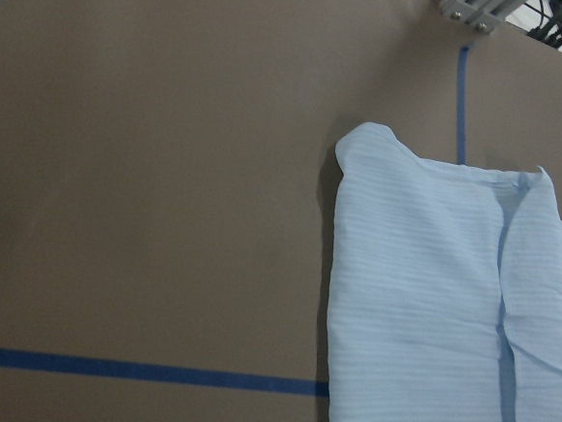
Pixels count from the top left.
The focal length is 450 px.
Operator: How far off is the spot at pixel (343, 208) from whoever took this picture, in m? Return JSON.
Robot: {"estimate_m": 0.36}
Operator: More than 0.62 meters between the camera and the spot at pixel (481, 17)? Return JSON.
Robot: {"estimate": false}
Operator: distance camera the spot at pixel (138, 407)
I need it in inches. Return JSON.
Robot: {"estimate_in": 10}
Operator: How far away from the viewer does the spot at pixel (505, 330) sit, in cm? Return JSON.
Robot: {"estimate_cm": 39}
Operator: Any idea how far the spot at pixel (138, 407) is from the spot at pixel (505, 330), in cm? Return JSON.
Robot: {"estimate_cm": 30}
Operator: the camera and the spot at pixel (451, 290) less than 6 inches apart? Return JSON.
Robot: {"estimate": false}
